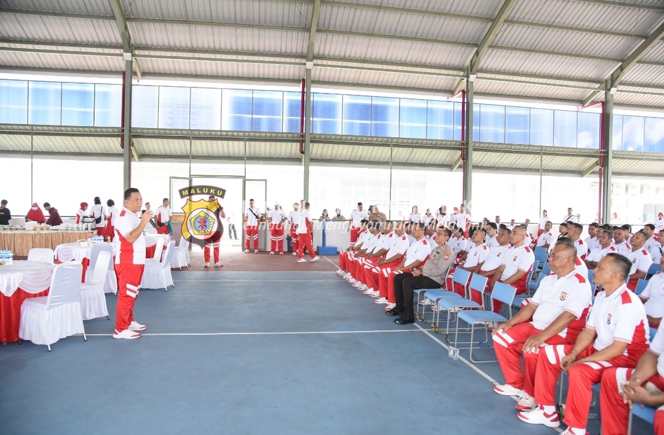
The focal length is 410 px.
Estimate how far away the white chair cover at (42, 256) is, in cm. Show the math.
Edge pixels: (28, 253), (54, 256)
True size ≈ 34.9 cm
Apparent size = √((54 - 28)² + (256 - 253)²) = 26 px
Depth = focal length · true size / apparent size = 410 · 34.9 / 26 = 550.3 cm
